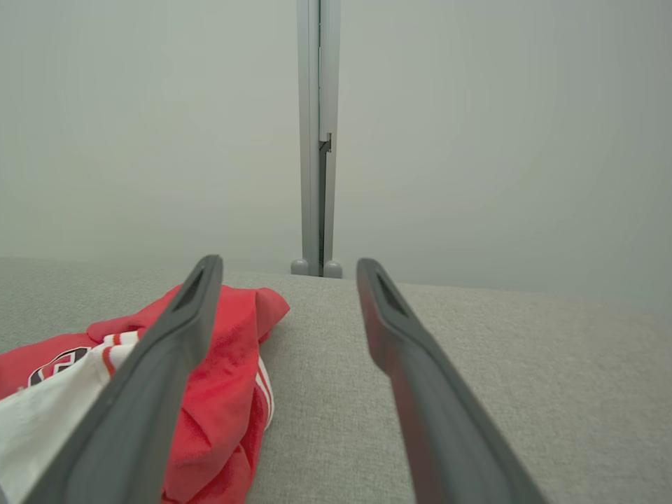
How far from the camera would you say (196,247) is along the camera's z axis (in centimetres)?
73.8

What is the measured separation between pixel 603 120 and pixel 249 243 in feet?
2.137

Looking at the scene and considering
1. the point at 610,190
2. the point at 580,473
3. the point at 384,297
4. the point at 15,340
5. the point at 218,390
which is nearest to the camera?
the point at 384,297

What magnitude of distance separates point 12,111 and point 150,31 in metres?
0.381

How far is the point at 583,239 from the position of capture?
0.658 metres

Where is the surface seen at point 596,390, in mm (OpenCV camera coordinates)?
(199, 107, 282)

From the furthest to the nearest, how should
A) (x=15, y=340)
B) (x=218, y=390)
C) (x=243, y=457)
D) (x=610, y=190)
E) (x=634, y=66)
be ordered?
(x=610, y=190) > (x=634, y=66) > (x=15, y=340) > (x=243, y=457) > (x=218, y=390)

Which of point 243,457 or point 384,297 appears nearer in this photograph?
point 384,297

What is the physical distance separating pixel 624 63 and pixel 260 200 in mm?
624

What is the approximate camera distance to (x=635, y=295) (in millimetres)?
691

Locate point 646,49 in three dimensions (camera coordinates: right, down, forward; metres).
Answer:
(0.454, -0.297, 0.527)

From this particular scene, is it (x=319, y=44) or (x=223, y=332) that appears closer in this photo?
(x=223, y=332)

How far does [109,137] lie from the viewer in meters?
0.645

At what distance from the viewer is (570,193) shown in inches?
24.63

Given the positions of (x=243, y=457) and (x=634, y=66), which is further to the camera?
(x=634, y=66)

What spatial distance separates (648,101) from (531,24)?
0.219m

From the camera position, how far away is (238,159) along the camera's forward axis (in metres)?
0.648

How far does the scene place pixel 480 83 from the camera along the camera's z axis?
1.851ft

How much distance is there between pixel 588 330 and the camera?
14.07 inches

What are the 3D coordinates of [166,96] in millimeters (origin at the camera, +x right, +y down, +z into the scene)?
(-319, -295, 605)

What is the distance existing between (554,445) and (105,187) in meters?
0.838

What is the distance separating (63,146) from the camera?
0.660 meters

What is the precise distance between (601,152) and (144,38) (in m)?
0.802
